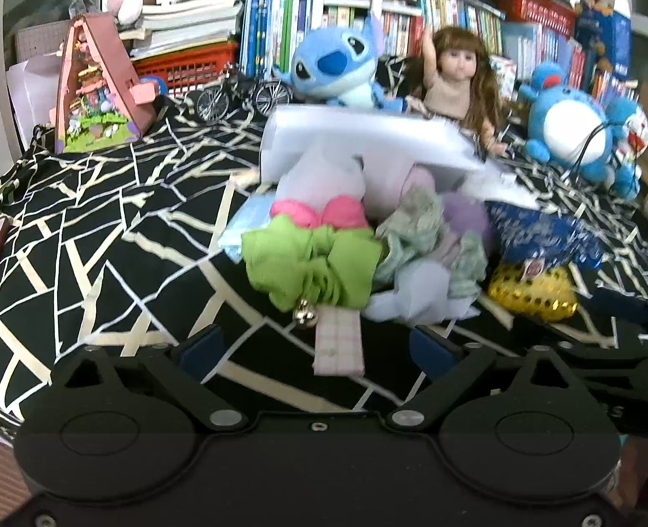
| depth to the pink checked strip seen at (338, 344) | 16 centimeters |
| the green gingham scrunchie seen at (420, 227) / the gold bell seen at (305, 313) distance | 9 centimeters |
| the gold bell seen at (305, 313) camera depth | 17 centimeters |
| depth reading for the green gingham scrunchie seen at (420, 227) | 19 centimeters |
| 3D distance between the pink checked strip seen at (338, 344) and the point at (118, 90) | 49 centimeters |
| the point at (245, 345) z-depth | 17 centimeters |
